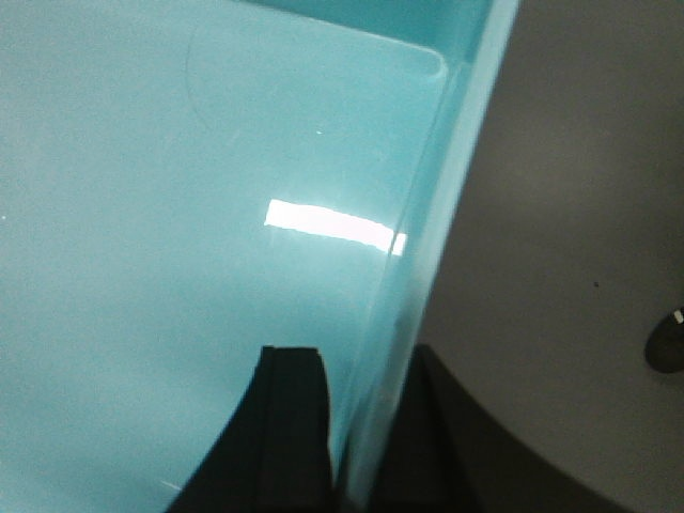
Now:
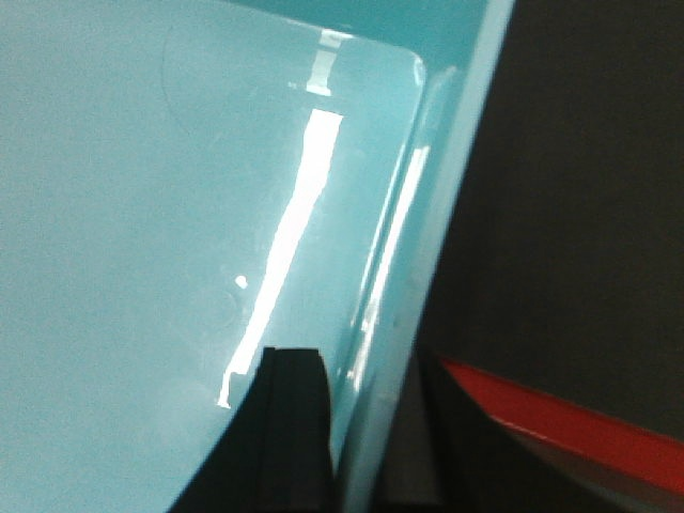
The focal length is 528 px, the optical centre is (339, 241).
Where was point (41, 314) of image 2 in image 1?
[57, 286]
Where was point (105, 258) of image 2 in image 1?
[116, 235]
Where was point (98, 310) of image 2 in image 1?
[109, 282]
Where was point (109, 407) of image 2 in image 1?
[118, 370]
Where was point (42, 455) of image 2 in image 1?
[56, 413]
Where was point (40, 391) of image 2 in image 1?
[55, 355]
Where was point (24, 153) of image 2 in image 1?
[43, 140]
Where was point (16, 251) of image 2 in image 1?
[35, 229]
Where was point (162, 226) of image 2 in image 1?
[169, 207]
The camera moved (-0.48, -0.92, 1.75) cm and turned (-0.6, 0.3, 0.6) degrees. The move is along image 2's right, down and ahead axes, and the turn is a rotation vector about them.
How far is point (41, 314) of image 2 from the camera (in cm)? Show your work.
Same point in image 1: (57, 286)
Lens distortion: small
With the camera's turn undone = (57, 286) rotated by (0.6, -0.3, -0.6) degrees = (54, 284)
Shift in y = 284 - 314 = -30 px
Pixels from centre = 284 - 241 = 43 px
Depth = (focal length × move down - pixels from centre × move ahead) / shift = (528 × (-0.92) - 43 × 1.75) / (-30) = (-485.76 - 75.25) / (-30) = -561.01 / (-30) = 18.7 cm
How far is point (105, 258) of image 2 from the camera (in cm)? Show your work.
Same point in image 1: (116, 235)
Lens distortion: small
With the camera's turn undone = (116, 235) rotated by (0.6, -0.3, -0.6) degrees = (113, 232)
Shift in y = 232 - 258 = -26 px
Pixels from centre = 232 - 241 = -9 px
Depth = (focal length × move down - pixels from centre × move ahead) / shift = (528 × (-0.92) - (-9) × 1.75) / (-26) = (-485.76 - (-15.75)) / (-26) = -470.01 / (-26) = 18.1 cm
